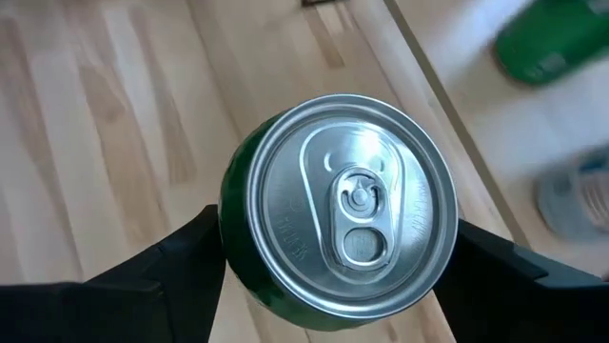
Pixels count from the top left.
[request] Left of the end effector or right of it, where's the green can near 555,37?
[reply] The answer is right.
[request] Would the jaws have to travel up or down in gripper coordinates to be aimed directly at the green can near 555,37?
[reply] Move the gripper up.
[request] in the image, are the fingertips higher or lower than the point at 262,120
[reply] In the image, the fingertips appear lower than the point at 262,120.
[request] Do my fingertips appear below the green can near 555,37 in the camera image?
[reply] Yes.
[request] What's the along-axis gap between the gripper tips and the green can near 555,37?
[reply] Close to 13.9 cm.
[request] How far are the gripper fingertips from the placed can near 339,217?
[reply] The gap is 4.0 cm.
